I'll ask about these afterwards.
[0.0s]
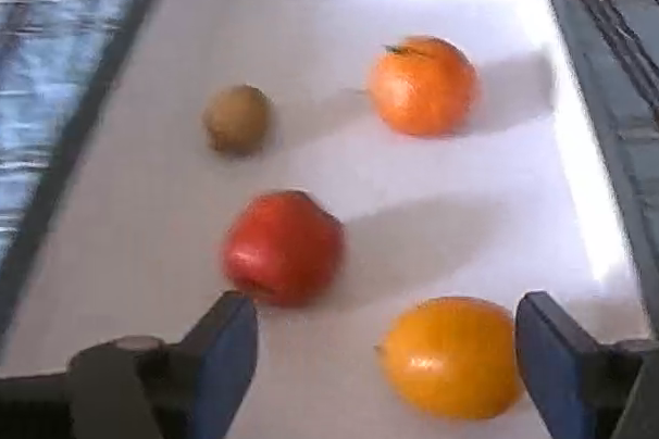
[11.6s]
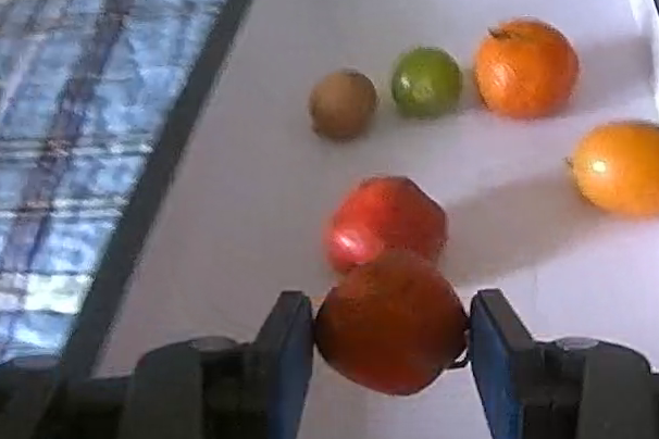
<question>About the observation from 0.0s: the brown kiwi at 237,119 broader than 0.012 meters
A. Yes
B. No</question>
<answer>A</answer>
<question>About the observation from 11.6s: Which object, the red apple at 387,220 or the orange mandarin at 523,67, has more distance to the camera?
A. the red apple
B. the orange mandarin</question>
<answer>B</answer>
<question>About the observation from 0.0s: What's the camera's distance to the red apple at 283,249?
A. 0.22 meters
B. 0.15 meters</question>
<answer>A</answer>
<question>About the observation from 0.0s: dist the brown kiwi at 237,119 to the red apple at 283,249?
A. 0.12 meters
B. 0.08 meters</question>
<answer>B</answer>
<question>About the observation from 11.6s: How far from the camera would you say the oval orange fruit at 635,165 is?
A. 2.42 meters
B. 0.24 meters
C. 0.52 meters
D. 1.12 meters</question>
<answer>B</answer>
